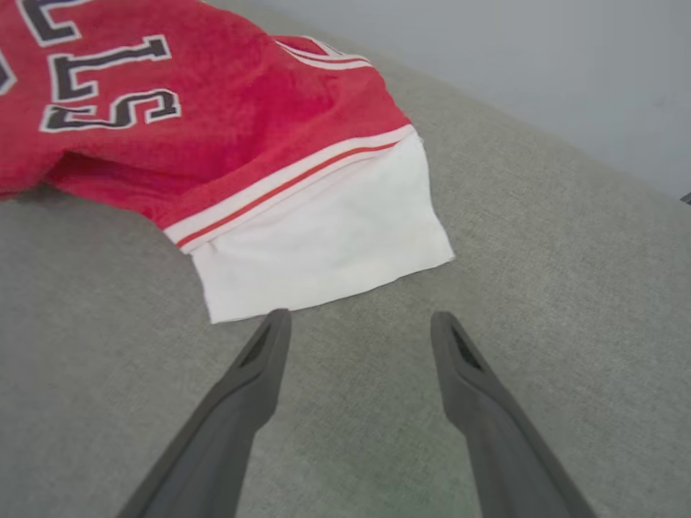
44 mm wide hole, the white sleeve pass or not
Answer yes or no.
No.
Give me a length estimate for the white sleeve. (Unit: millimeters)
close to 140 mm
